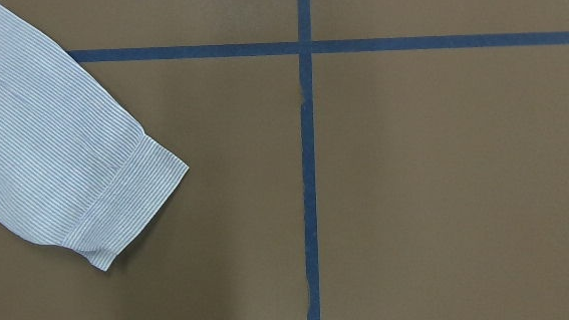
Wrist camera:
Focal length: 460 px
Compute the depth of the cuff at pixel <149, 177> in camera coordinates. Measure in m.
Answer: 0.362m
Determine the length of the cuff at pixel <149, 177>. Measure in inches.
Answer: 4.0in
